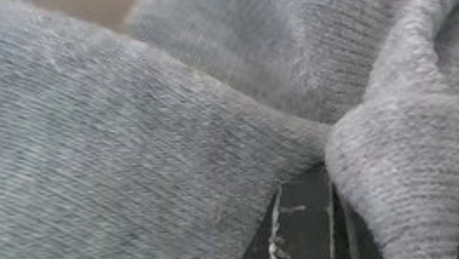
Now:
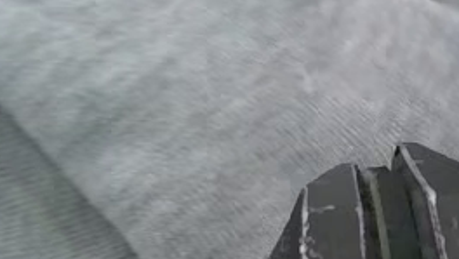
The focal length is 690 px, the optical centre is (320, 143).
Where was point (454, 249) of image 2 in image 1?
on the gripper
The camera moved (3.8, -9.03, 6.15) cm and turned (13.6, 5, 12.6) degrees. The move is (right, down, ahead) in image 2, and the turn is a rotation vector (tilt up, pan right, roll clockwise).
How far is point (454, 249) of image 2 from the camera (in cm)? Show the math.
Same point in image 1: it moves with the camera, so can't triangulate
Depth ≈ 6.6 cm
